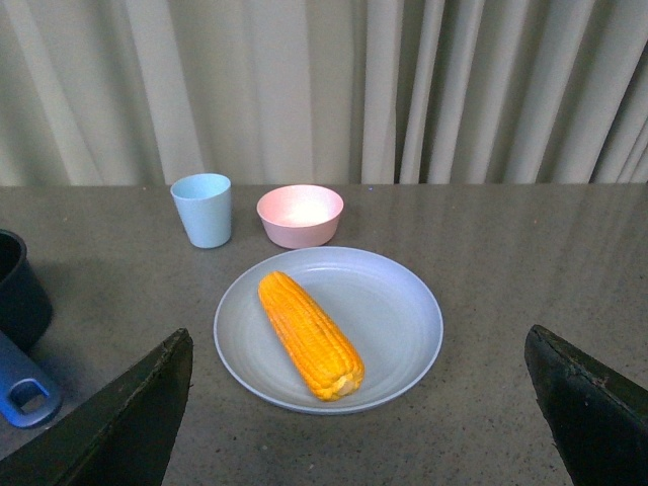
Operator: A crop window starts centred on the image; to move it farther from the cup, should it slide left or right?
Robot: Right.
Operator: Suppose a robot must pull the cup, not push it, so it lines up with the image centre. Which side of the cup should the gripper hold, left or right?
Robot: Right.
Operator: If a radar at the camera scanned the scene, which of the cup or the corn would give the shorter echo delay?
Robot: The corn.
Operator: For a loop over y counting up from 0 in top-left-origin pixel coordinates, which is reached first, the cup or the corn?
Robot: The cup.
Operator: Which would a lidar pulse from the camera bounce back from sooner: the corn or the cup?
Robot: The corn.
